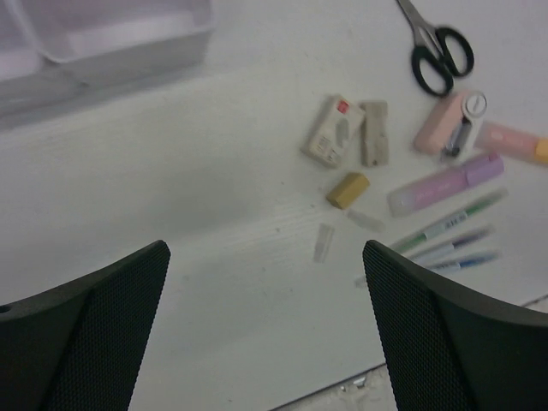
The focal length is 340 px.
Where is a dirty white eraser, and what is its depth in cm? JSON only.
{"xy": [328, 145], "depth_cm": 27.0}
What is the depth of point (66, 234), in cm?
25.0
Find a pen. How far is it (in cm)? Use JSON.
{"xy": [446, 267], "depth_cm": 32.9}
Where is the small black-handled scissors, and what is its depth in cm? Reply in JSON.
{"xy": [442, 63], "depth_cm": 29.6}
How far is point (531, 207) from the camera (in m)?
0.34
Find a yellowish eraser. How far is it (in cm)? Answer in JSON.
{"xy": [354, 183], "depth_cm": 27.4}
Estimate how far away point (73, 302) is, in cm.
8.3
